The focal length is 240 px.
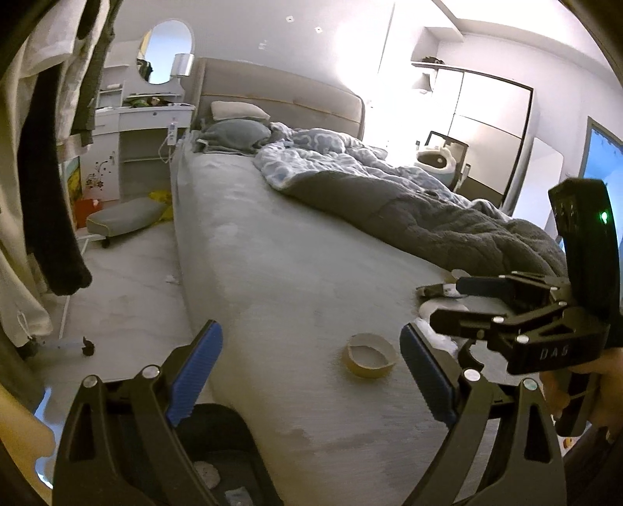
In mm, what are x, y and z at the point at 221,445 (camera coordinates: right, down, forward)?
(-112, 240, 221)

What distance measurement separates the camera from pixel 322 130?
1408 millimetres

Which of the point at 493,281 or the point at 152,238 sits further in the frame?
the point at 152,238

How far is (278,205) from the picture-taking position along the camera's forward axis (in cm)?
52.8

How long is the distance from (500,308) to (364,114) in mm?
2186

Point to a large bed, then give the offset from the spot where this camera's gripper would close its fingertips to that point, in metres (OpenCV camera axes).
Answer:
(295, 249), offset (-0.022, -0.048, 0.255)

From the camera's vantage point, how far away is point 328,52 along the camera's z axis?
154.0 centimetres

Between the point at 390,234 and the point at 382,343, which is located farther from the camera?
the point at 390,234

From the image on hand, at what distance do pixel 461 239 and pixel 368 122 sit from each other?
221.9 centimetres

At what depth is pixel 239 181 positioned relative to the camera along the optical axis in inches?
24.75

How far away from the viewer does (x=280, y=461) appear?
0.16 metres

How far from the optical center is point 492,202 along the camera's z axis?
5.373ft

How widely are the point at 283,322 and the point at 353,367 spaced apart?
0.09 metres

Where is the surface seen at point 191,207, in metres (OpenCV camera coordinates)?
(-0.328, -0.139, 0.603)

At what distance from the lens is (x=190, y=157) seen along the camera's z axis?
0.93m

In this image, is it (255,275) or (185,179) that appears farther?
(185,179)

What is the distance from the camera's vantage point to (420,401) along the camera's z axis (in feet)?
0.60

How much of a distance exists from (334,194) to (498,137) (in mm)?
2128
